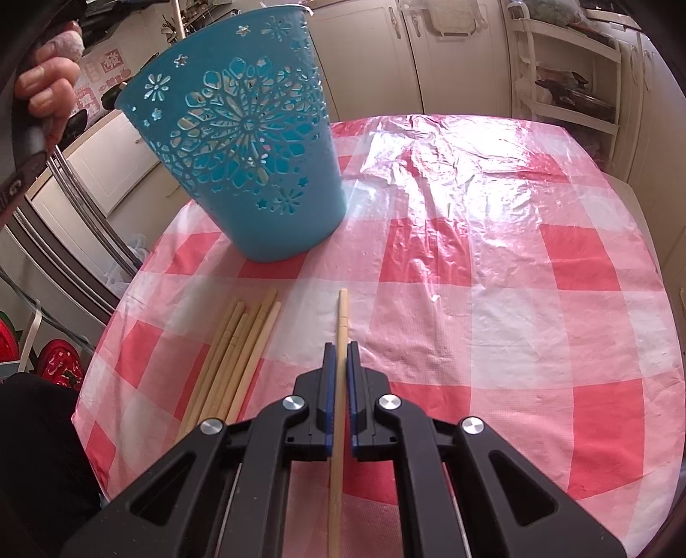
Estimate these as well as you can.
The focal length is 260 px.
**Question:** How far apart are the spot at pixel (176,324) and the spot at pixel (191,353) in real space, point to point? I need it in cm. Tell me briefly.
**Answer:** I get 4 centimeters.

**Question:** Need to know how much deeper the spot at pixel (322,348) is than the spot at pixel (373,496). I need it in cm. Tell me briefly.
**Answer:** Roughly 5 centimeters.

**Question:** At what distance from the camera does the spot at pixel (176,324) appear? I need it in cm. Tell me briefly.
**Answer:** Roughly 18 centimeters from the viewpoint.

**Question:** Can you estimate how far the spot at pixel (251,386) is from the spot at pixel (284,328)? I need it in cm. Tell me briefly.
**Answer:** Best guess: 4 centimeters.

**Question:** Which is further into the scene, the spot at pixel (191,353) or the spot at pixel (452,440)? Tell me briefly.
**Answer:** The more distant is the spot at pixel (191,353).

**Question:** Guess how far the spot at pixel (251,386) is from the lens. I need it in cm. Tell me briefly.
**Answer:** About 13 centimeters from the camera.

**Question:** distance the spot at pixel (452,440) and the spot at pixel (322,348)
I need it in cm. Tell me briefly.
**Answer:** The distance is about 8 centimeters.

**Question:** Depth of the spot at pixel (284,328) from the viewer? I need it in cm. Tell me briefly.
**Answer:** The depth is 15 centimeters.

